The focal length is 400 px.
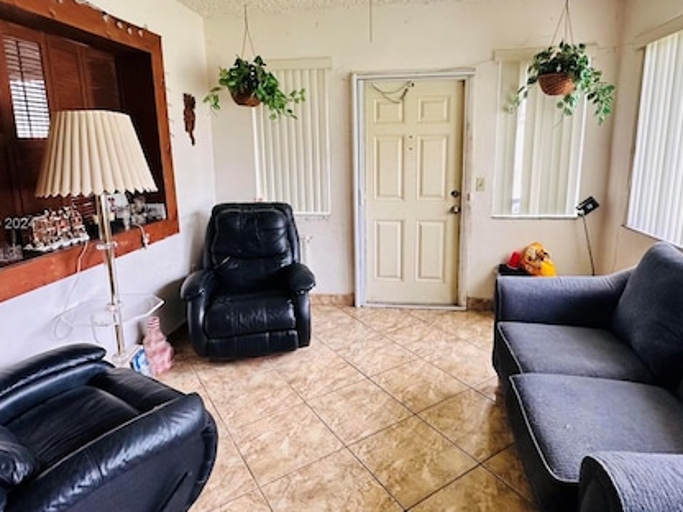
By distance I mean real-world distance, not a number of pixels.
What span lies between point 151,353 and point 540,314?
7.52 feet

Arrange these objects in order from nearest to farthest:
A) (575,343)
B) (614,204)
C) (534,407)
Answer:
(534,407) < (575,343) < (614,204)

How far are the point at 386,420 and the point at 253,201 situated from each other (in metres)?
2.16

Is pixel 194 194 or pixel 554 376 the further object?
pixel 194 194

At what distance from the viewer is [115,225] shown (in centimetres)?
252

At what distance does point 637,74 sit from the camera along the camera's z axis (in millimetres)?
2541

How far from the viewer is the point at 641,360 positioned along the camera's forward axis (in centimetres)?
171

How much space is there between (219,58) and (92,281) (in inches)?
80.5

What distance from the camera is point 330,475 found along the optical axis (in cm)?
177

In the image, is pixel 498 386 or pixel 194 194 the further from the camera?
pixel 194 194

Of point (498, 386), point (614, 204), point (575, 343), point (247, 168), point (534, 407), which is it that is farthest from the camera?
point (247, 168)

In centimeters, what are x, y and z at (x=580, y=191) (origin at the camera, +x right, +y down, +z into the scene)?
(184, -51, 302)

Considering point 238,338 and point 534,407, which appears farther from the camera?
point 238,338

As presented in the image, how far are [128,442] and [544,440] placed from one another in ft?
4.05

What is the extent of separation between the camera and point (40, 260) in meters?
1.91

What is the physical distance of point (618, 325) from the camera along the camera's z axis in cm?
194

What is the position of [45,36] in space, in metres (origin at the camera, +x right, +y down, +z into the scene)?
(-1.53, -1.14, 2.05)

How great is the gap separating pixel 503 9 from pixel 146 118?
2.65m

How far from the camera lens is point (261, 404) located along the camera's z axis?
2.26 m

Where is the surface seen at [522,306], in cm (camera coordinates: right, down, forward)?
(95, 25, 211)

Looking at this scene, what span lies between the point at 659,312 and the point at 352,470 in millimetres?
1437

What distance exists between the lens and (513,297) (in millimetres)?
2122

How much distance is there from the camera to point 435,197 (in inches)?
129
